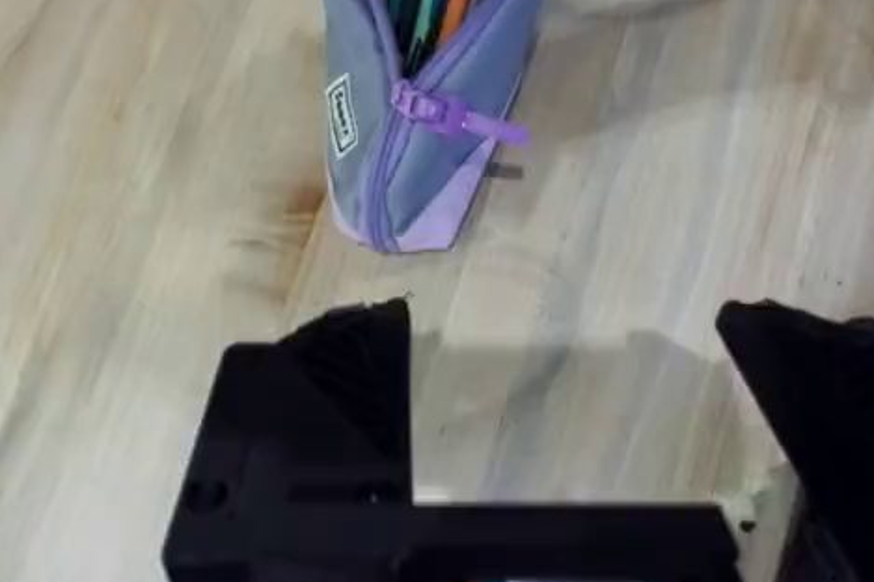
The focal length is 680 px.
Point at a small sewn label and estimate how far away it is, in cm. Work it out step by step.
Position in the image: (345, 131)
Endpoints: (335, 78), (347, 152)
Size in pixels = sqrt((347 - 335)**2 + (152 - 78)**2) = 75 px
Actual size ~ 4.0 cm
Depth = focal length * actual size / size in pixels = 680 * 4.0 / 75 = 36.3 cm
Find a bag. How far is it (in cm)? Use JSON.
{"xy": [420, 127], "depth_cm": 31.4}
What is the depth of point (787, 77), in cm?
38.0
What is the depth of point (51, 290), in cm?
41.1
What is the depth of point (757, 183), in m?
0.372
